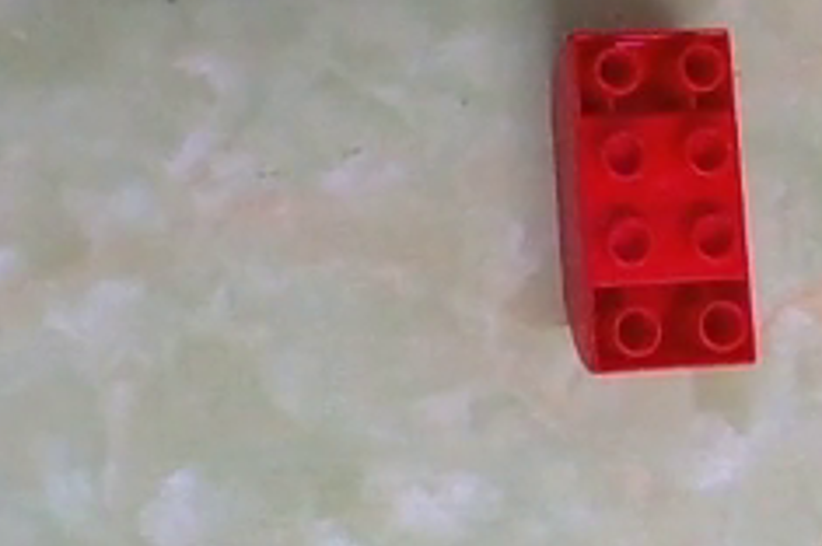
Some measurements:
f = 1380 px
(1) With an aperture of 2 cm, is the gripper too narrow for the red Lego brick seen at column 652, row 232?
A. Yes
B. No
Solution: A. Yes
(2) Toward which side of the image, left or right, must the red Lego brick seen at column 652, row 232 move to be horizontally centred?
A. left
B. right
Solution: A. left
